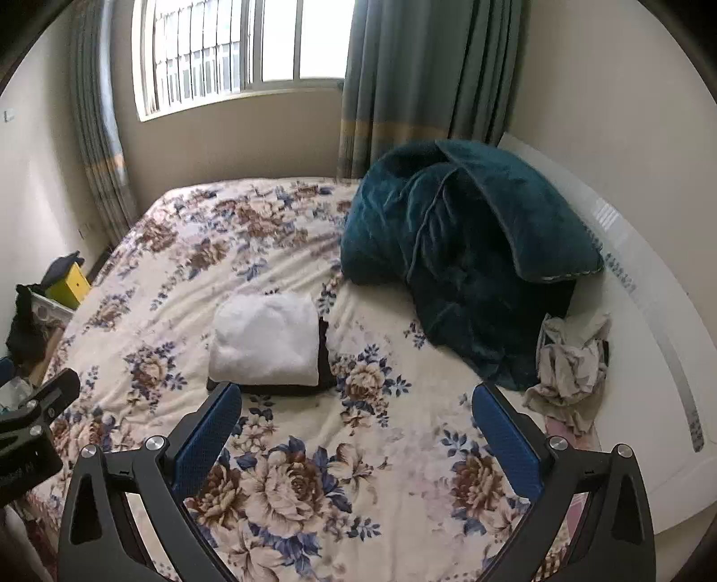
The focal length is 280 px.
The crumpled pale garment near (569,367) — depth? It's roughly 567 mm from the lens.
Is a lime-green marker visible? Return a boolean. false
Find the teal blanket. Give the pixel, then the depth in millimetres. (466,242), 705 mm
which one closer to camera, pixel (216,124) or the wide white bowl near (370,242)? I don't see the wide white bowl anywhere in the frame.
